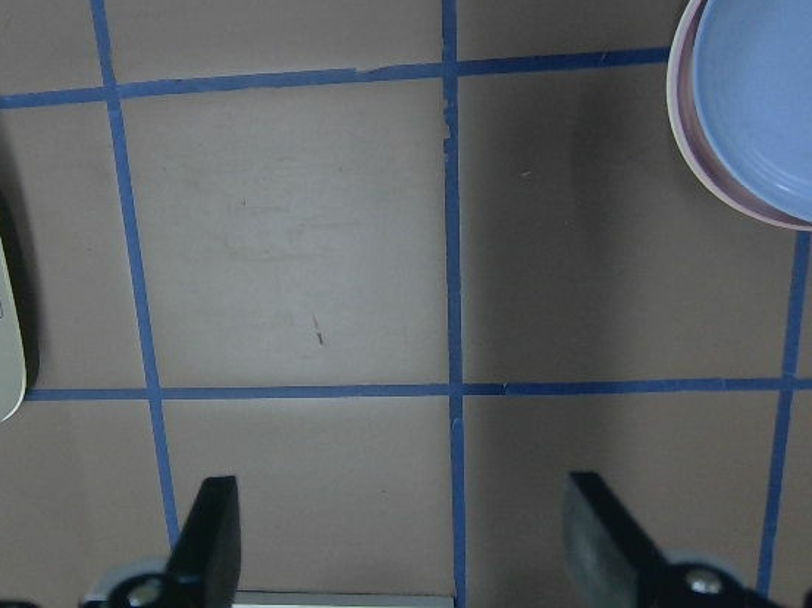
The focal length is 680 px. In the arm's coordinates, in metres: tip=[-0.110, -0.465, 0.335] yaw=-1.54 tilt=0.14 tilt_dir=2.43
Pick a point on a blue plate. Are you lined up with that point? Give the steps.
Blue plate: pixel (751, 71)
Spot straight below the gripper: (411, 234)
Gap right in the picture ≈ 0.217 m
Gap up in the picture ≈ 0.109 m
Picture right, in the arm's axes = (cos(yaw), sin(yaw)) = (cos(-1.54), sin(-1.54)) = (0.031, -1.000)
Picture up, in the arm's axes = (-sin(yaw), cos(yaw)) = (1.000, 0.031)
Move = gap right × picture right + gap up × picture up = 0.217 × (0.031, -1.000) + 0.109 × (1.000, 0.031) = (0.116, -0.214) m
Target = tip + move = (-0.110, -0.465) + (0.116, -0.214) = (0.006, -0.679) m
Length of the move = √(0.116² + (-0.214)²) = 0.243 m
Lined up (within 0.02 m)? 0.243 ≥ 0.02, so no
